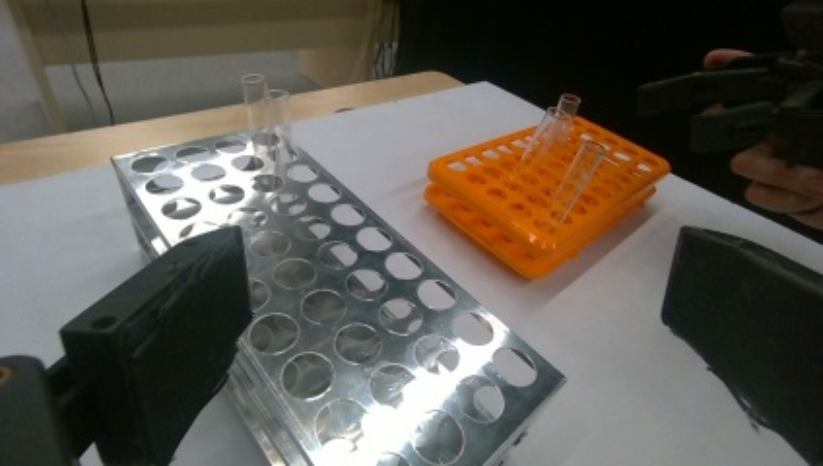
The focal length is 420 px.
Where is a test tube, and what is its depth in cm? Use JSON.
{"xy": [591, 156], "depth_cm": 26.1}
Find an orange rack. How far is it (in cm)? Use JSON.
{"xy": [495, 208], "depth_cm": 31.1}
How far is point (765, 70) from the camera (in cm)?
28.8
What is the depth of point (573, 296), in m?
0.325
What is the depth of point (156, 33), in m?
1.321
